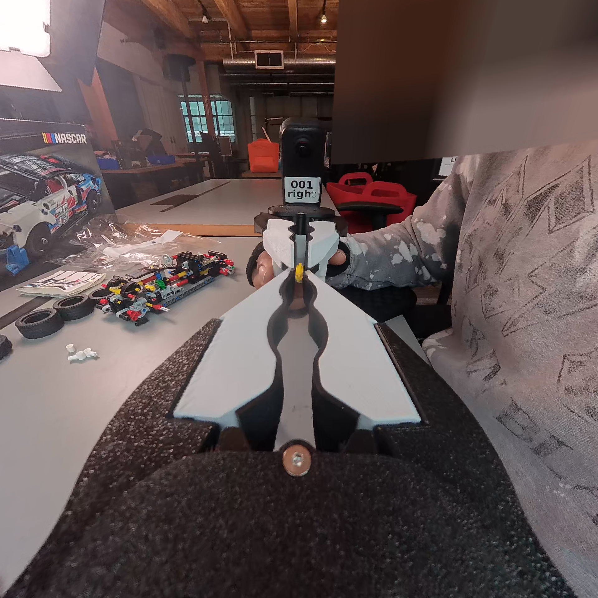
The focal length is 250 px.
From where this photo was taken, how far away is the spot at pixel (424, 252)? 39.3 centimeters
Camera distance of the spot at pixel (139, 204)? 93.9 centimeters
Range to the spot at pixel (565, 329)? 15.3 centimeters
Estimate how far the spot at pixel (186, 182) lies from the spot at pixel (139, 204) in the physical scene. 307.8 centimeters
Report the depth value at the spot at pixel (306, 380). 27.8 centimeters
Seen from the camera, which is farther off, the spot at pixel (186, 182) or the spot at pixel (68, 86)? the spot at pixel (186, 182)
